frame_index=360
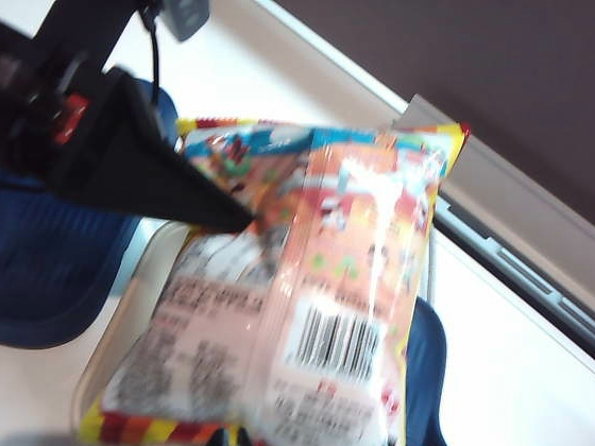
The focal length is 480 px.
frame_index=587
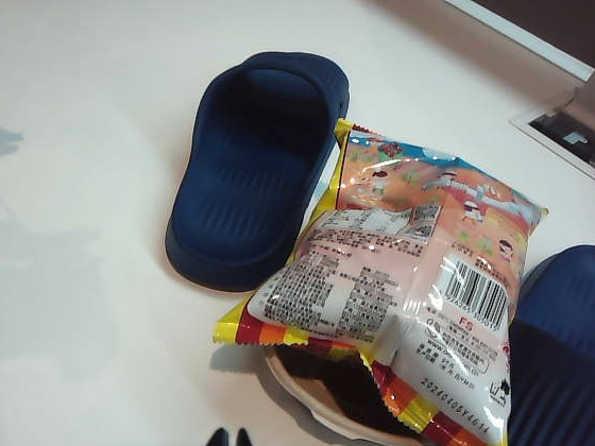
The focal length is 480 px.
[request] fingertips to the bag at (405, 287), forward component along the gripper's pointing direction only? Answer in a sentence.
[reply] I'd say 11.2 cm.
